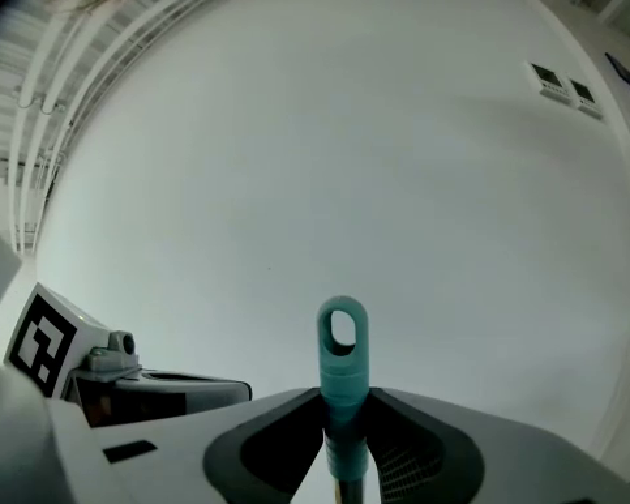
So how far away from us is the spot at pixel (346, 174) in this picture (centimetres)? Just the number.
26.7

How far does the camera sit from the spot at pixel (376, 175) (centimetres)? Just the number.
25.4

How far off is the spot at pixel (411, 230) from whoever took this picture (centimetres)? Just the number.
23.3

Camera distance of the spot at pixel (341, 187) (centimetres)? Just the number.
26.8

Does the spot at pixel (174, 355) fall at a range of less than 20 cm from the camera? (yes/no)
no

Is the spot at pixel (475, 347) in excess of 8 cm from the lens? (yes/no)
yes

